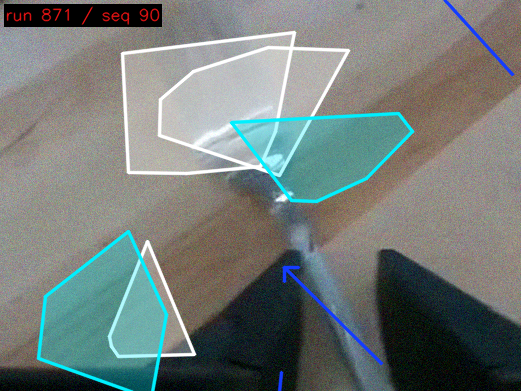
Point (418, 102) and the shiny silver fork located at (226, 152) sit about 5.9 centimeters from each other.
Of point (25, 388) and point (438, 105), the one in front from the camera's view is point (25, 388).
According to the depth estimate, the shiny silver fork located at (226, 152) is 13.1 centimeters from the camera.
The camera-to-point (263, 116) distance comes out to 13.9 centimeters.
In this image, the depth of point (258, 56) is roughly 16.0 centimeters.
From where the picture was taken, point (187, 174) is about 13.1 centimeters away.
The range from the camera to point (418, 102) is 13.8 centimeters.
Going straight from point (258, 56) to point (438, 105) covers 6.1 centimeters.
